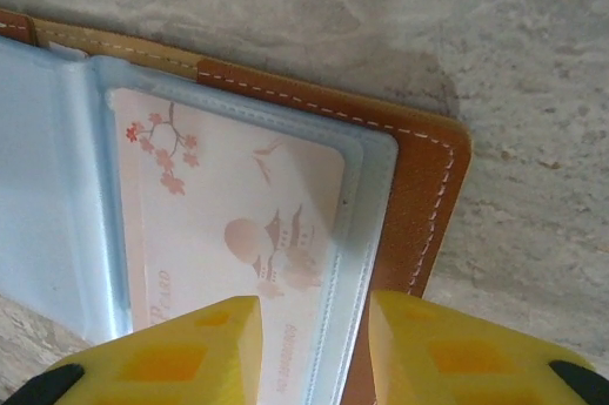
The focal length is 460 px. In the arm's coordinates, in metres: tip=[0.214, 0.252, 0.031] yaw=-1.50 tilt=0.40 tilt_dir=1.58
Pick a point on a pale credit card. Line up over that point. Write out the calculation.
Pale credit card: at (229, 200)
Spot straight below the gripper: (331, 286)
Offset right in the picture: about -0.023 m
Offset up in the picture: about 0.018 m
Picture right, in the arm's axes = (cos(yaw), sin(yaw)) = (cos(-1.50), sin(-1.50)) = (0.071, -0.997)
Picture up, in the arm's axes = (-sin(yaw), cos(yaw)) = (0.997, 0.071)
Move = offset right * picture right + offset up * picture up = -0.023 * (0.071, -0.997) + 0.018 * (0.997, 0.071) = (0.016, 0.024) m
Target = tip + move = (0.214, 0.252) + (0.016, 0.024) = (0.230, 0.276) m
Length of the move = sqrt(0.016^2 + 0.024^2) = 0.029 m
Lined up already (within 0.02 m)? 0.029 >= 0.02, so no
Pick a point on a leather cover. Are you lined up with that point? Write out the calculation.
Leather cover: at (433, 143)
Spot straight below the gripper: (331, 286)
Offset right in the picture: about 0.019 m
Offset up in the picture: about 0.036 m
Picture right, in the arm's axes = (cos(yaw), sin(yaw)) = (cos(-1.50), sin(-1.50)) = (0.071, -0.997)
Picture up, in the arm's axes = (-sin(yaw), cos(yaw)) = (0.997, 0.071)
Move = offset right * picture right + offset up * picture up = 0.019 * (0.071, -0.997) + 0.036 * (0.997, 0.071) = (0.037, -0.016) m
Target = tip + move = (0.214, 0.252) + (0.037, -0.016) = (0.251, 0.236) m
Length of the move = sqrt(0.037^2 + (-0.016)^2) = 0.040 m
Lined up (within 0.02 m)? 0.040 >= 0.02, so no
